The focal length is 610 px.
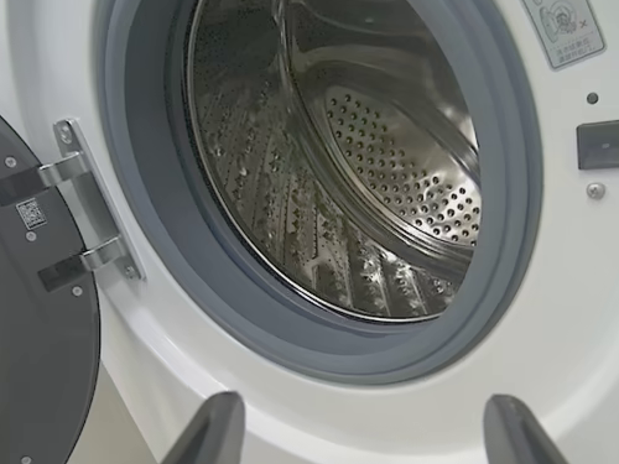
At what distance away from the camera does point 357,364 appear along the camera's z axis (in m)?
0.454

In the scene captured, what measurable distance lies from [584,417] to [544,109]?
0.175 m

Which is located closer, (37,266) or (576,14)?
(576,14)

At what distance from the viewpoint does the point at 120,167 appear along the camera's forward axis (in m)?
0.508

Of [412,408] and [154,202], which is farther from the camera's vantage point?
[154,202]

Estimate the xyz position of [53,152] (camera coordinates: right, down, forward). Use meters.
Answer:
(-0.212, -0.063, 0.542)

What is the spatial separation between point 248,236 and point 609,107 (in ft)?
1.194

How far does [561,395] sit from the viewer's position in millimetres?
357

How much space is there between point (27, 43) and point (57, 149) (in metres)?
0.081

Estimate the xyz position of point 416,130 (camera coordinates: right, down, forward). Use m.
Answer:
(0.123, -0.115, 0.742)

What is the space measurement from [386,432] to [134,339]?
26.1cm

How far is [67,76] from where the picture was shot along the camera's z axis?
1.647 ft

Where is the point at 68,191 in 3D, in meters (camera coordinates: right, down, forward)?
(-0.194, -0.030, 0.520)

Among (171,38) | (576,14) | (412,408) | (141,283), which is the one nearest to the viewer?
(576,14)

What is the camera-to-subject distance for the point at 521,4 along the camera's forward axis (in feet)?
0.982

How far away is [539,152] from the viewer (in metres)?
0.321

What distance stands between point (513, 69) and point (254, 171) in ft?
1.299

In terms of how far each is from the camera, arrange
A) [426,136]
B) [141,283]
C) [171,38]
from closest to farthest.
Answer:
[171,38] → [141,283] → [426,136]

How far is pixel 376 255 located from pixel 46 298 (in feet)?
1.192

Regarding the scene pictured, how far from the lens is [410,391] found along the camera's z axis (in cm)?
43.4

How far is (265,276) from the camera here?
56.5 centimetres

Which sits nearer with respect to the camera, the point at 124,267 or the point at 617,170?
the point at 617,170

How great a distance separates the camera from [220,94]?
24.54 inches
